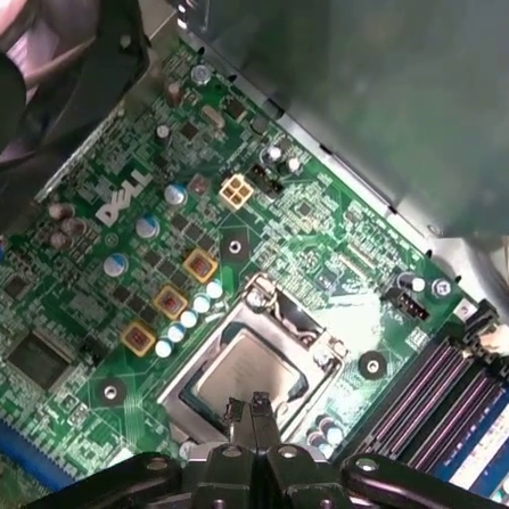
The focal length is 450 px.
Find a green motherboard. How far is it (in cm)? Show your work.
Pixel: (193, 198)
Edges: (49, 458), (331, 171)
Span in the image = sqrt((331 - 49)**2 + (458 - 171)**2) = 402 px
True span ~ 16.0 cm
Distance = focal length * true span / span in the image = 450 * 16.0 / 402 = 17.9 cm
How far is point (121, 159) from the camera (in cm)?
17.9
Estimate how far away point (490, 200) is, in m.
0.14
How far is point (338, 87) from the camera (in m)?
0.15
